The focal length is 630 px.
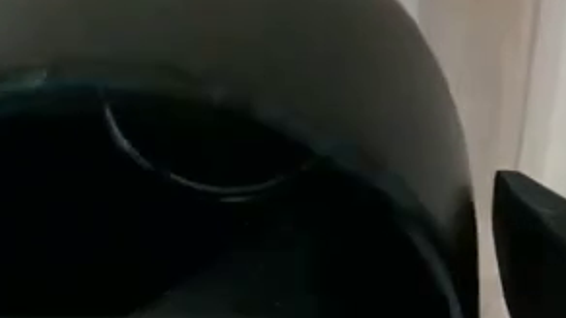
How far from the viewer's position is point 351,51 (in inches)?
3.57

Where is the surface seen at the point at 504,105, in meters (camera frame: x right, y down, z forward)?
(0.070, -0.016, 0.190)

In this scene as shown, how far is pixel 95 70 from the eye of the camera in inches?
2.82

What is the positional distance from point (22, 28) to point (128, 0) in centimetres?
1.3

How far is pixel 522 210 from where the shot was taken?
0.087 m

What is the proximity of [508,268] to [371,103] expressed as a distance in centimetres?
3.3

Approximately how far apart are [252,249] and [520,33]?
0.135 metres

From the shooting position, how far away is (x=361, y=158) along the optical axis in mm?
79

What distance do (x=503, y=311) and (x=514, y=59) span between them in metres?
0.098

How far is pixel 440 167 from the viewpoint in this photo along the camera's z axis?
0.092m

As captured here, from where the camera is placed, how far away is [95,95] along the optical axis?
0.073 m

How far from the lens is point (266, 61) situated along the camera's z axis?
79mm

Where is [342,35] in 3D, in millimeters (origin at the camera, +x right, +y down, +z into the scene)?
(9, -18, 92)

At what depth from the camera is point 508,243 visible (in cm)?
9.4

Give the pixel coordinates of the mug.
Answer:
(105,241)
